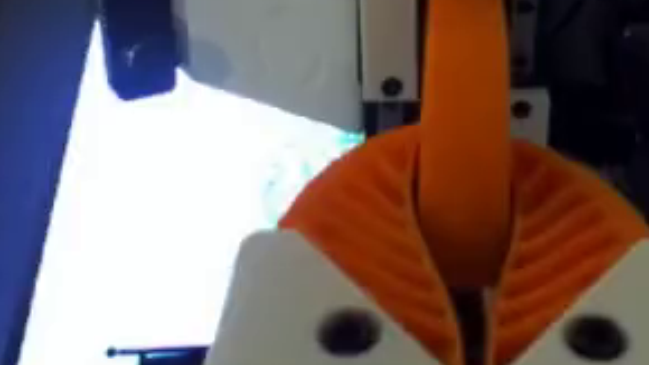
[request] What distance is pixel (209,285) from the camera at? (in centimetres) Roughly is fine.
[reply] 265 centimetres.
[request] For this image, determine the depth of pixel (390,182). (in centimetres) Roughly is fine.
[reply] 15 centimetres.
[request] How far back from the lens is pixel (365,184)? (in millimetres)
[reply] 148 millimetres.
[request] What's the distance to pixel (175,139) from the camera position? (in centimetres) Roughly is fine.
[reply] 289 centimetres.
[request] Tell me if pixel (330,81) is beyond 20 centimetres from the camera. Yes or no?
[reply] Yes.
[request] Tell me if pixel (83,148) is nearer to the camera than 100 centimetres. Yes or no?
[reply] No.
